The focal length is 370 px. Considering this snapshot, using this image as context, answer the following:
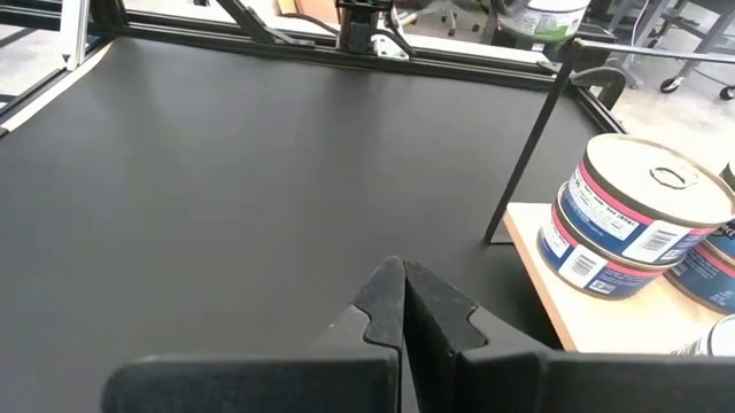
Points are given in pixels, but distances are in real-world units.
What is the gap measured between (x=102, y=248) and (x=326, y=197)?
0.188m

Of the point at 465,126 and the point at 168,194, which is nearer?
the point at 168,194

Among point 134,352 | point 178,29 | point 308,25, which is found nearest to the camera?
point 134,352

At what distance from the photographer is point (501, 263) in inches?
13.21

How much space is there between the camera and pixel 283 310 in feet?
0.893

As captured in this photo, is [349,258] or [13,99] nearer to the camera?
[349,258]

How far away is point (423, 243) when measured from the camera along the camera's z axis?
0.340m

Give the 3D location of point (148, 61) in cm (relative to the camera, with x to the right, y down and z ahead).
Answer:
(-31.1, -20.6, 51.5)

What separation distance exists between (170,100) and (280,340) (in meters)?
0.350

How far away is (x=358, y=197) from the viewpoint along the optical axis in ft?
1.221

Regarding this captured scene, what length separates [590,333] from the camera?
240mm

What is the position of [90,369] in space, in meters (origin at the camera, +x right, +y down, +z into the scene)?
(-0.172, 0.099, 0.225)

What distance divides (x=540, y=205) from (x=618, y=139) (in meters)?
0.086

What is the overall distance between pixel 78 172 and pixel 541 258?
0.412 m

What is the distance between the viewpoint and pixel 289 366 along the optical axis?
0.112ft

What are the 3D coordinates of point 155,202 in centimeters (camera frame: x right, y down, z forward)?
(-19.3, -0.5, 33.1)

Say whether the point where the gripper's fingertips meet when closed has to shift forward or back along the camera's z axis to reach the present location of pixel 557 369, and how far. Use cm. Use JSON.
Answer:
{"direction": "back", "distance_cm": 7.5}

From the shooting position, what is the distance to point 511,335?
63 millimetres

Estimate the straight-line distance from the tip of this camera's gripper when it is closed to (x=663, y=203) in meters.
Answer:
0.193

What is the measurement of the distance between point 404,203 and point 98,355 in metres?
0.270

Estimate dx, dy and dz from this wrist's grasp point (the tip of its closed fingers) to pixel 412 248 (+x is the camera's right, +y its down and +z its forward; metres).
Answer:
(0.027, 0.017, 0.224)

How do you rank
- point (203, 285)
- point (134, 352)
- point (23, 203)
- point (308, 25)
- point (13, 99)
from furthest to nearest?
point (308, 25) > point (13, 99) > point (23, 203) > point (203, 285) > point (134, 352)

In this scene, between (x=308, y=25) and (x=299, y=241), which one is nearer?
(x=299, y=241)

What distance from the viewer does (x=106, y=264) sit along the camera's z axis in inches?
10.99

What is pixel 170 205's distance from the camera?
330mm

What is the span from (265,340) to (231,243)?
94 mm

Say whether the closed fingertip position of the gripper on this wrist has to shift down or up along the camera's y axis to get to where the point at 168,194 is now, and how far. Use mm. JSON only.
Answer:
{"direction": "up", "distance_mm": 31}
